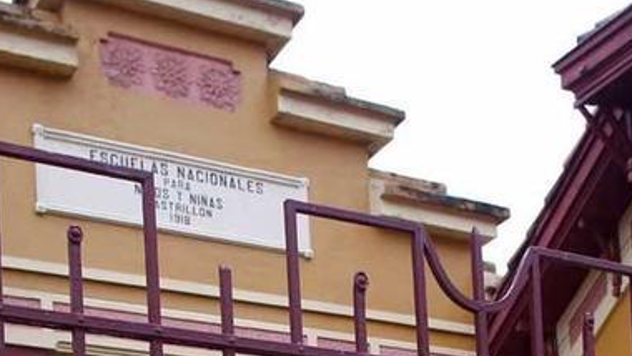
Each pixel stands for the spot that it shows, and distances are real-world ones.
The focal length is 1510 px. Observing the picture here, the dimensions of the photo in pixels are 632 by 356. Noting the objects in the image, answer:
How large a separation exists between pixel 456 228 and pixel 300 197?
3.76 feet

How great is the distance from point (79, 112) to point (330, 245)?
5.85 feet

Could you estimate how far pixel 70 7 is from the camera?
853cm

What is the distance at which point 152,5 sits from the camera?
8.71 metres

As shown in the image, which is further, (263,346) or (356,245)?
(356,245)

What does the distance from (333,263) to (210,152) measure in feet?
3.48

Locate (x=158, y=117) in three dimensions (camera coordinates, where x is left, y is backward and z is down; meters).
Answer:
(0.90, -8.72, -0.35)

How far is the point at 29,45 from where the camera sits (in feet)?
26.9

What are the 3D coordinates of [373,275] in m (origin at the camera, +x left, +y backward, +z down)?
(-0.35, -9.33, 0.60)

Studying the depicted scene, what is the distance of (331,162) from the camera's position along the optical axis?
9.37 meters

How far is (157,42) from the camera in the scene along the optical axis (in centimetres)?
882

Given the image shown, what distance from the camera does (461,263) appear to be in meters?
9.70

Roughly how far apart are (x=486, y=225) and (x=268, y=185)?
161cm

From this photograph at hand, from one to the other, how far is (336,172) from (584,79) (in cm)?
166

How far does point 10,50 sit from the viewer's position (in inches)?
321

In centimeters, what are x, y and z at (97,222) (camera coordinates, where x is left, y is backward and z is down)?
(121, -837, 24)

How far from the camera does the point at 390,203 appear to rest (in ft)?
31.3

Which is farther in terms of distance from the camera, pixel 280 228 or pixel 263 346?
pixel 280 228

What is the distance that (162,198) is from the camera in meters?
8.59

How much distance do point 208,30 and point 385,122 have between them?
4.15 ft
